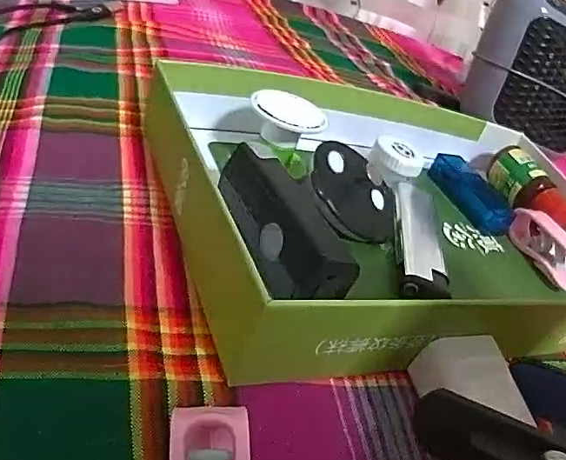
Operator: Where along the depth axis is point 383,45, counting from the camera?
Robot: 531 mm.
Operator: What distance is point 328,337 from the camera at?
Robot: 144 mm.
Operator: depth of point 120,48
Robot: 316 mm.
